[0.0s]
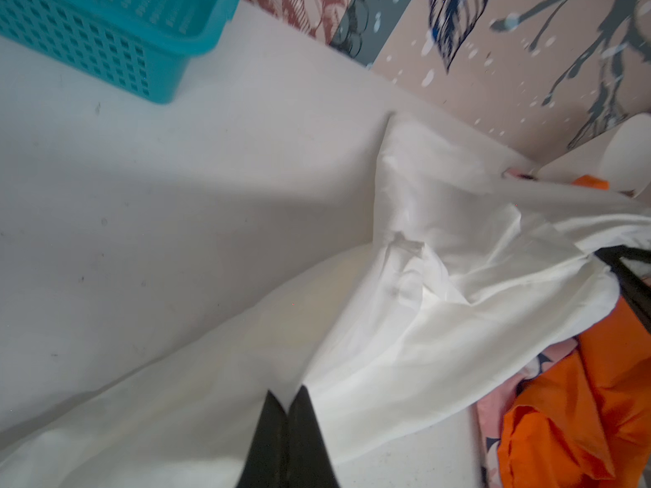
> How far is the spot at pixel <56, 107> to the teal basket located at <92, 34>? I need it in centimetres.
8 cm
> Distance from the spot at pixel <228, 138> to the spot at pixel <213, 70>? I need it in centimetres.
9 cm
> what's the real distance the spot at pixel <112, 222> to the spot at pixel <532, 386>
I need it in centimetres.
52 cm
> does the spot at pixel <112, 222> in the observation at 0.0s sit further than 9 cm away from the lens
yes
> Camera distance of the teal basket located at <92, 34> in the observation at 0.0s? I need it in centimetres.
20 cm
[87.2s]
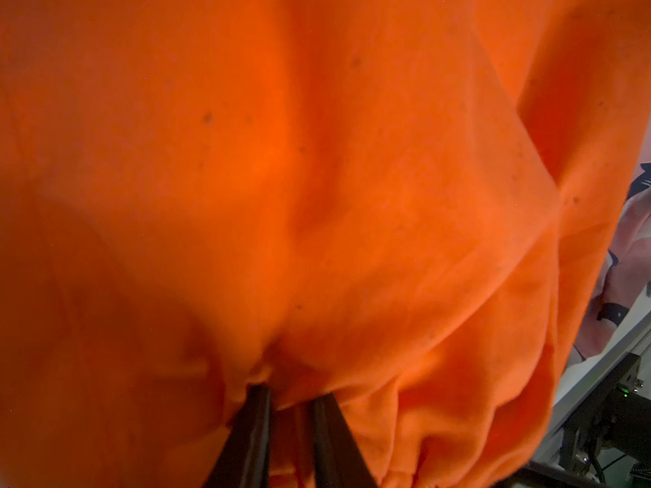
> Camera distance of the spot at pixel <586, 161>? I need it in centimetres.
11 cm
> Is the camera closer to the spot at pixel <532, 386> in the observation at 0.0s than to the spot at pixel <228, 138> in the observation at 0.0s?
no
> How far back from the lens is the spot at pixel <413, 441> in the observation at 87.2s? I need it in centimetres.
12 cm
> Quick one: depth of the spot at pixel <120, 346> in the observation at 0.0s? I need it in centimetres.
20 cm
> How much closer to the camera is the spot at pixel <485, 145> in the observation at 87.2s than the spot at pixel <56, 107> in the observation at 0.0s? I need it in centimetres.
14 cm
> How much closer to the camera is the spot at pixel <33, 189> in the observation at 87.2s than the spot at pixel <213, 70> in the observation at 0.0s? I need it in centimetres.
27 cm
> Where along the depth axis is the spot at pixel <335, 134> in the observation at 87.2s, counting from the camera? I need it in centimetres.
6 cm
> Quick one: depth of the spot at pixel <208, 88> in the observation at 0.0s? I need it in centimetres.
31 cm
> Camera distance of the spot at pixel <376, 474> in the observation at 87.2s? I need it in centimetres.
11 cm
